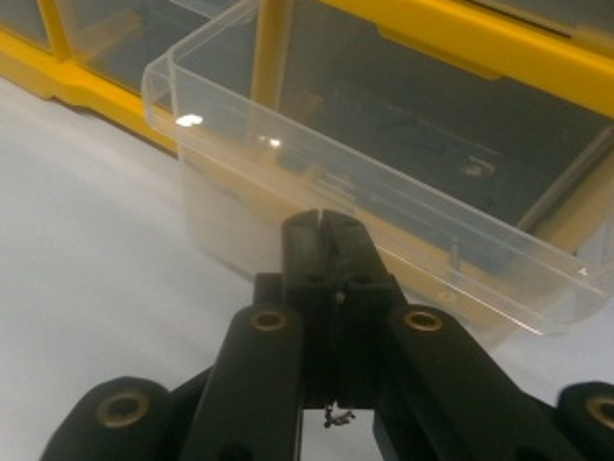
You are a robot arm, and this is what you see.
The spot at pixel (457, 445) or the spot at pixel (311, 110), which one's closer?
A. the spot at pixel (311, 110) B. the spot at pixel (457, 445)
B
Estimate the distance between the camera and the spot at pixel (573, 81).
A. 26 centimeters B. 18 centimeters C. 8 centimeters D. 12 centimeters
D
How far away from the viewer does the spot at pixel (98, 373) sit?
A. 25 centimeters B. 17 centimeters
B
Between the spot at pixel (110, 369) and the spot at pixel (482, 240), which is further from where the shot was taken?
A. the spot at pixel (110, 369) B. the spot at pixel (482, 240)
A
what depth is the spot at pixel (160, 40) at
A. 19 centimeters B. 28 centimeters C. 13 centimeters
A
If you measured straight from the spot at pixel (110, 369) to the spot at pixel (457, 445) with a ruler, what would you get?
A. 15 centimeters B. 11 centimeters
A
